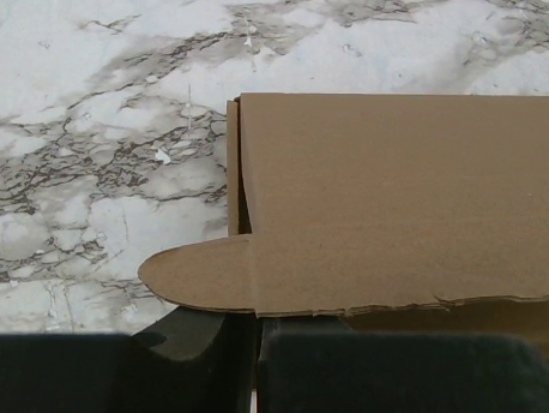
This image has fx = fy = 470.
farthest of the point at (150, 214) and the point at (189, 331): The point at (150, 214)
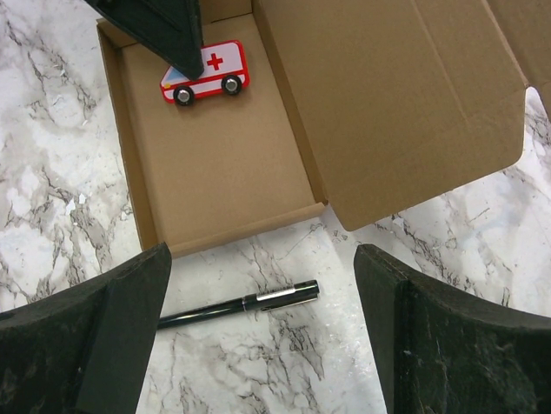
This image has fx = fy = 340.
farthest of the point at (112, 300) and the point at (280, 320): The point at (280, 320)
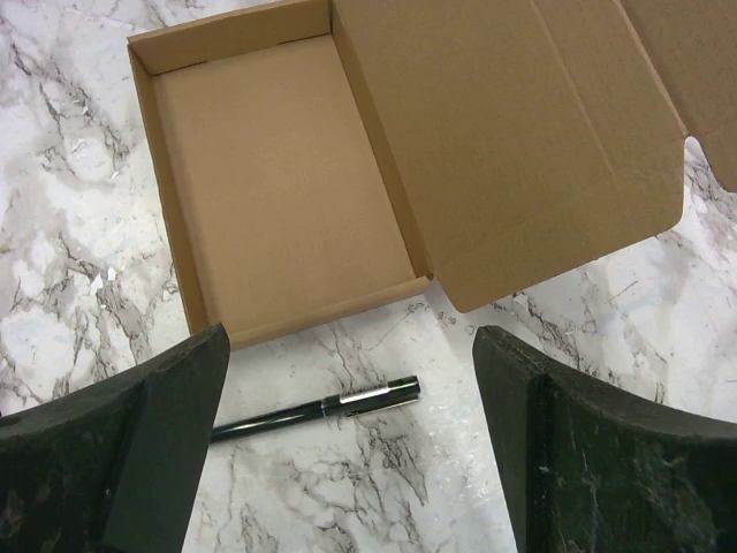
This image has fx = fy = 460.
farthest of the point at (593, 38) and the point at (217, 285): The point at (217, 285)
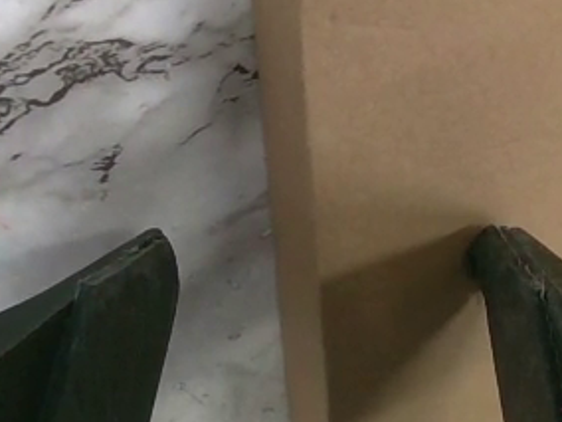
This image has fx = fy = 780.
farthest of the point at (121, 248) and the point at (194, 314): The point at (194, 314)
